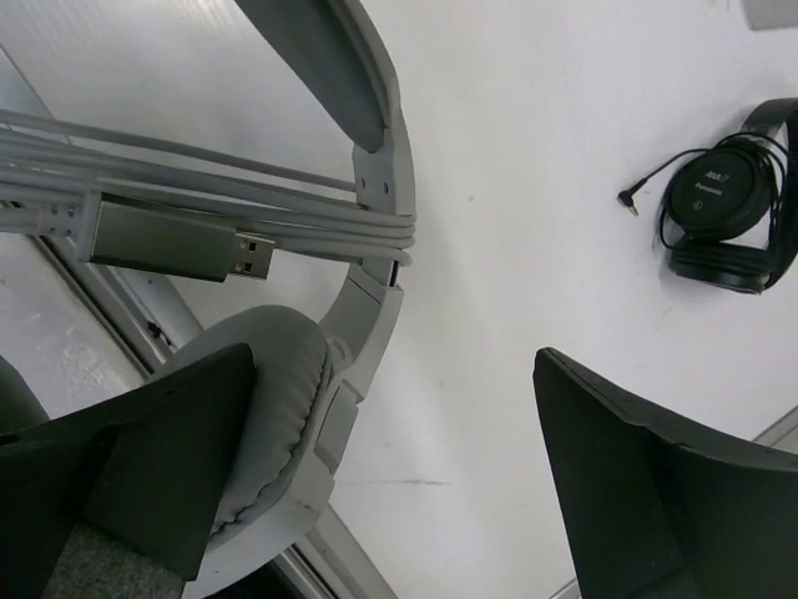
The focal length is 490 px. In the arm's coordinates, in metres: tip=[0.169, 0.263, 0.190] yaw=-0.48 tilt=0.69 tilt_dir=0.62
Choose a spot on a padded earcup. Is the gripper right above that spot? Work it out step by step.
Padded earcup: pixel (287, 342)
Going straight down, the gripper lands at: (367, 331)
Offset right in the image: about -0.028 m
Offset up in the image: about 0.002 m
Image right, in the arm's axes = (cos(yaw), sin(yaw)) = (cos(-0.48), sin(-0.48)) = (0.887, -0.462)
Image up, in the arm's axes = (-sin(yaw), cos(yaw)) = (0.462, 0.887)
Move = offset right * image right + offset up * image up = -0.028 * (0.887, -0.462) + 0.002 * (0.462, 0.887) = (-0.024, 0.015) m
New position = tip + move = (0.169, 0.263) + (-0.024, 0.015) = (0.145, 0.278) m
Distance to move = sqrt((-0.024)^2 + 0.015^2) = 0.028 m
Lined up (within 0.02 m)? 0.028 >= 0.02, so no
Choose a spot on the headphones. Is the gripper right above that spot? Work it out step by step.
Headphones: pixel (741, 180)
Going straight down, the gripper lands at: (367, 331)
Offset right in the image: about 0.310 m
Offset up in the image: about 0.048 m
Image right, in the arm's axes = (cos(yaw), sin(yaw)) = (cos(-0.48), sin(-0.48)) = (0.887, -0.462)
Image up, in the arm's axes = (-sin(yaw), cos(yaw)) = (0.462, 0.887)
Move = offset right * image right + offset up * image up = 0.310 * (0.887, -0.462) + 0.048 * (0.462, 0.887) = (0.297, -0.101) m
New position = tip + move = (0.169, 0.263) + (0.297, -0.101) = (0.466, 0.162) m
Distance to move = sqrt(0.297^2 + (-0.101)^2) = 0.314 m
Lined up (within 0.02 m)? 0.314 >= 0.02, so no
